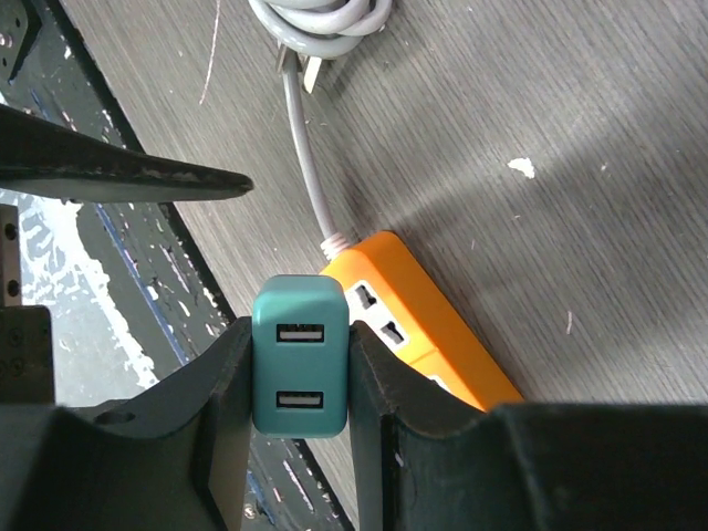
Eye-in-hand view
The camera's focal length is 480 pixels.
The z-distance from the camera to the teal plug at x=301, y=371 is 12.4 centimetres.
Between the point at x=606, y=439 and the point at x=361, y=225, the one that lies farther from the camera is the point at x=361, y=225.
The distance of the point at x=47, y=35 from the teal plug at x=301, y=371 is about 34.6 centimetres.
